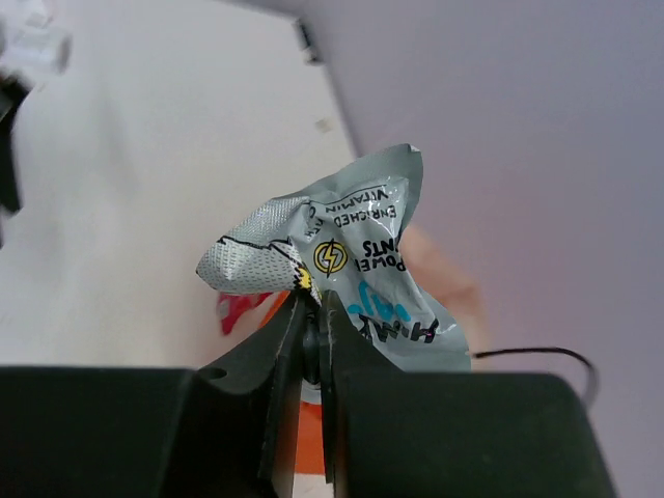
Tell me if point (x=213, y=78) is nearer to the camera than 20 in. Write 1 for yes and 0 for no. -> 0
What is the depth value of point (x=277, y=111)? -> 72.7 cm
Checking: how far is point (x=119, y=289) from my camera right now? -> 48.1 cm
